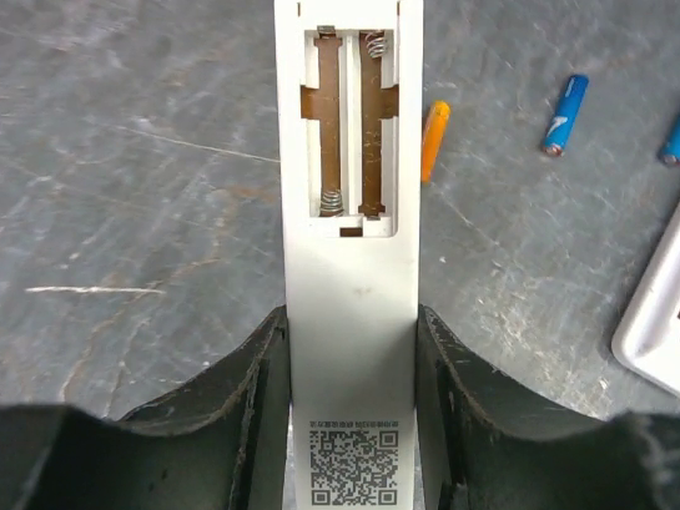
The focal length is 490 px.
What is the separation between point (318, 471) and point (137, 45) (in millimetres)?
240

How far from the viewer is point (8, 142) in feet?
0.860

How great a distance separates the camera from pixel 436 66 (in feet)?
0.838

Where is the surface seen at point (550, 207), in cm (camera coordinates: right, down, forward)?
(10.6, -2.4, 24.0)

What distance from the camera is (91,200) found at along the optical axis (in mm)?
254

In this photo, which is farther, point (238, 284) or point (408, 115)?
point (238, 284)

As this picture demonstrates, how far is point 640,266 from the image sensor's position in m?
0.232

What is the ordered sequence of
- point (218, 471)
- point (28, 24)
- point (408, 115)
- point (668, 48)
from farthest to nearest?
point (28, 24)
point (668, 48)
point (408, 115)
point (218, 471)

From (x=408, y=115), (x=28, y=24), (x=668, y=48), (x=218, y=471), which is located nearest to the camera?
(x=218, y=471)

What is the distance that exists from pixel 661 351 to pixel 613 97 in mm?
131

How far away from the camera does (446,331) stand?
125mm

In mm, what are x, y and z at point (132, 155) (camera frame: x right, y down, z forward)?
(-107, -52, 257)

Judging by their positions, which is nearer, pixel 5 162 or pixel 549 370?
pixel 549 370

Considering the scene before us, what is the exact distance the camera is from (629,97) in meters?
0.247

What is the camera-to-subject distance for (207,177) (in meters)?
0.253

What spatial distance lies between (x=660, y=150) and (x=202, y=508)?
27.0 centimetres

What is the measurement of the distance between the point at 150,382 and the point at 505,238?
0.186 meters

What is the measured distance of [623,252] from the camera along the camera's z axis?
23.4 cm

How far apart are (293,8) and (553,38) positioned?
0.196 meters

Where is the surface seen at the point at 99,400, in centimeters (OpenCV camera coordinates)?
(-11.5, 7.0, 23.7)

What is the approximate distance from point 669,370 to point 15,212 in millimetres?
323

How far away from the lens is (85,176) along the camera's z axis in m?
0.257

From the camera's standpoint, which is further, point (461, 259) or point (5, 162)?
point (5, 162)
